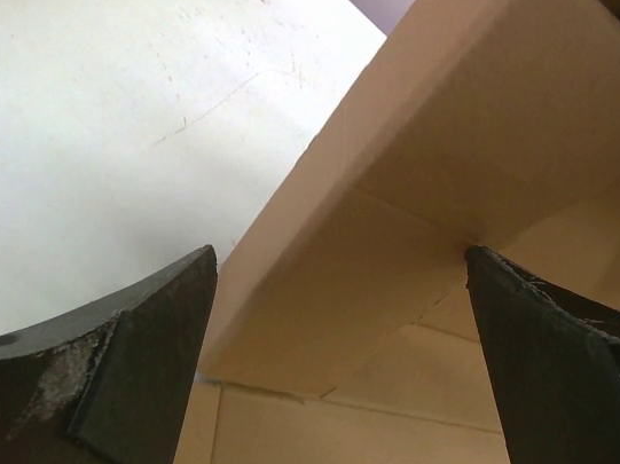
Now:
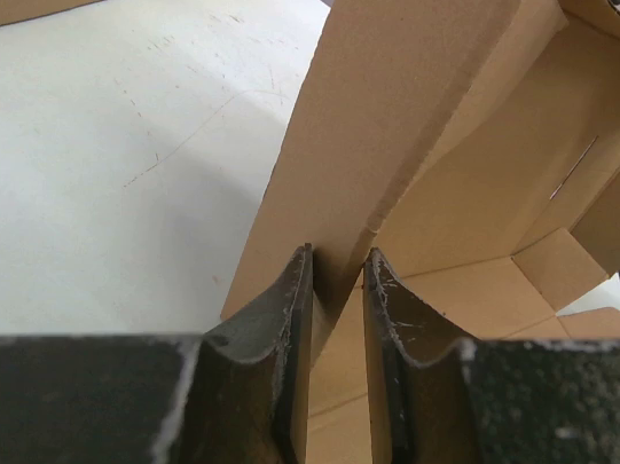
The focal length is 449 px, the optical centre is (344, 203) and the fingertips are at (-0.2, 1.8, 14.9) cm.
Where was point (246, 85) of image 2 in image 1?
[269, 65]
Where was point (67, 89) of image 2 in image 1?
[104, 45]
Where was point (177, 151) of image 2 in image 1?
[203, 118]
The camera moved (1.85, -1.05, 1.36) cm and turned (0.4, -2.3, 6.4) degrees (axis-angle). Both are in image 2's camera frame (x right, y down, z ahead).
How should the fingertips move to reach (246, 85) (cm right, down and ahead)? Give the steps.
Same point in image 1: (269, 65)
Lens distortion: small
Without the rotation = (269, 65) rotated by (-0.4, 2.3, -6.4) degrees = (273, 77)
Disparity in x = 273 - 246 = 27 px
Pixels from centre = 273 - 344 = -71 px
Depth = (focal length · move right - pixels from centre · move ahead) / disparity = (449 · 1.85 - (-71) · 1.36) / 27 = (830.65 - (-96.56)) / 27 = 927.21 / 27 = 34.3 cm
Right of the camera = (x - centre x) · depth / focal length = (246 - 344) · 34.3 / 449 = -7.5 cm
Down from the camera = (y - centre y) · depth / focal length = (85 - 203) · 34.3 / 449 = -9.0 cm
Offset = (right, down, depth) - fingertips = (-7.5, -9.0, 34.3) - (-0.2, 1.8, 14.9) = (-7.3, -10.8, 19.4) cm
Between the fingers? no
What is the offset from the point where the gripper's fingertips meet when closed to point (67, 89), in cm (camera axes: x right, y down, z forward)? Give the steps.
Same point in image 1: (104, 45)
Lens distortion: small
Without the rotation = (104, 45) rotated by (-0.4, 2.3, -6.4) degrees = (112, 78)
Disparity in x = 112 - 67 = 45 px
Pixels from centre = 112 - 344 = -232 px
Depth = (focal length · move right - pixels from centre · move ahead) / disparity = (449 · 1.85 - (-232) · 1.36) / 45 = (830.65 - (-315.52)) / 45 = 1146.17 / 45 = 25.5 cm
Right of the camera ≈ -15.9 cm
Down from the camera ≈ -6.5 cm
Offset = (right, down, depth) - fingertips = (-15.9, -6.5, 25.5) - (-0.2, 1.8, 14.9) = (-15.7, -8.3, 10.6) cm
Between the fingers? no
